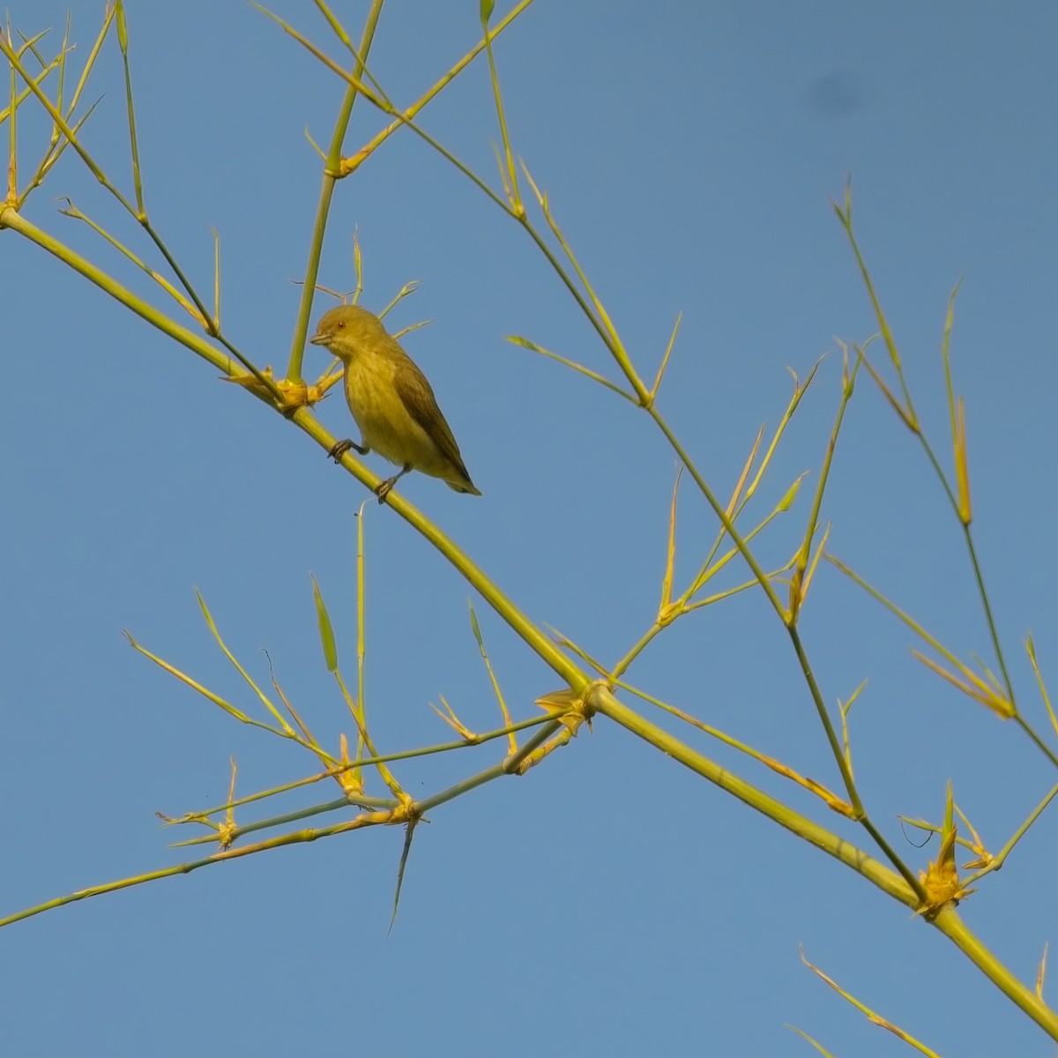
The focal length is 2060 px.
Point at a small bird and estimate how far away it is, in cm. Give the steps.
Position in the image: (390, 400)
Opposite edges: (332, 309), (474, 495)
Span in pixels = sqrt((474 - 332)^2 + (495 - 309)^2) = 234 px
Real span ≈ 8.5 cm
Distance = focal length * real span / span in pixels = 2060 * 8.5 / 234 = 74.8 cm
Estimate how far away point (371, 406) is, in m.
0.742
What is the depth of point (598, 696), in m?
0.418
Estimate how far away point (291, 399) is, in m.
0.460
